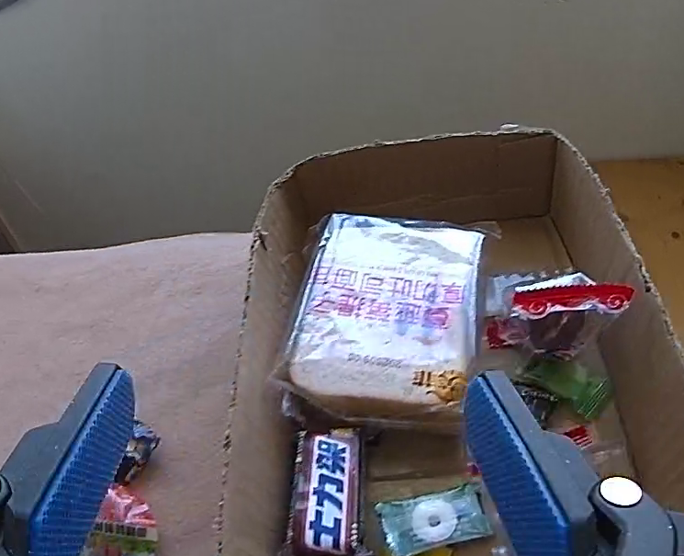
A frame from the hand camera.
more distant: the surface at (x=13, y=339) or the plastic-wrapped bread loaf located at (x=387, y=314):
the surface at (x=13, y=339)
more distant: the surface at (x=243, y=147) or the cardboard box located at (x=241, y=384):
the surface at (x=243, y=147)
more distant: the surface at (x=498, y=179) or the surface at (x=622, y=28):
the surface at (x=622, y=28)
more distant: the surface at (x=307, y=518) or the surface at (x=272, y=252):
the surface at (x=272, y=252)
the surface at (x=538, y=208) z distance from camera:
335 millimetres
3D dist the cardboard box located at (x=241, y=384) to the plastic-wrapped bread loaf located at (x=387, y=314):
74 millimetres
